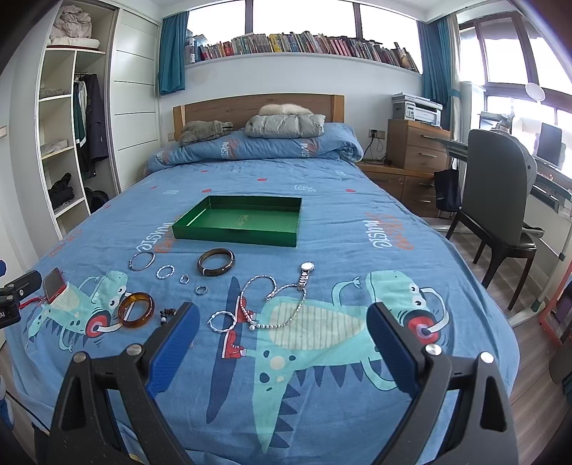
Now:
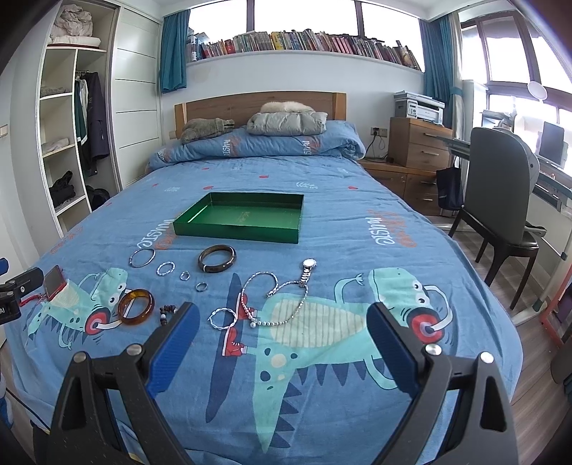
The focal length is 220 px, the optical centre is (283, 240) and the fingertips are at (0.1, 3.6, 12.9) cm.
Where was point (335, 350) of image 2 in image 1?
[333, 352]
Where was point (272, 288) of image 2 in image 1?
[270, 291]
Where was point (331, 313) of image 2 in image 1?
[329, 316]
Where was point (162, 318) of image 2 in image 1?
[162, 321]
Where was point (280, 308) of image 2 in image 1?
[279, 311]
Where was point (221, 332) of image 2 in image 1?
[221, 335]
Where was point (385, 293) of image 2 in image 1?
[382, 295]
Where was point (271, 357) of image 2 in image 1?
[270, 359]
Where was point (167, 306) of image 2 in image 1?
[168, 309]
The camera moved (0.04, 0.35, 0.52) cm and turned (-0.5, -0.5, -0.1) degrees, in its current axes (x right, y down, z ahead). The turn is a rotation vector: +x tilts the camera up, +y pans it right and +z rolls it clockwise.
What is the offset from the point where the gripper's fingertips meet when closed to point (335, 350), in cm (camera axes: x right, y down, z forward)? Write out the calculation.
Match in image 1: (333, 352)
Lens distortion: too large to triangulate
Depth by eye: about 25.1 cm
Right of the camera: about 6.8 cm
Down from the camera: about 14.0 cm
From the fingertips = (right, down, depth) - fingertips = (6.8, 14.0, 25.1) - (0.1, 3.6, 12.9) = (6.7, 10.4, 12.2) cm
Between the fingers? no
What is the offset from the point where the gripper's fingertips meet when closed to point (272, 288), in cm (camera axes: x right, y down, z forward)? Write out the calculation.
Match in image 1: (270, 291)
Lens distortion: small
Without the rotation = (270, 291) rotated by (0.5, 0.5, 0.1) degrees = (272, 289)
Parallax in y = 289 - 288 = 1 px, too small to triangulate
Depth by eye: about 34.9 cm
Right of the camera = (x - centre x) * depth / focal length = (272 - 283) * 34.9 / 220 = -1.7 cm
Down from the camera = (y - centre y) * depth / focal length = (288 - 240) * 34.9 / 220 = 7.6 cm
From the fingertips = (right, down, depth) - fingertips = (-1.7, 7.6, 34.9) - (0.1, 3.6, 12.9) = (-1.8, 4.0, 22.0) cm
Between the fingers? no
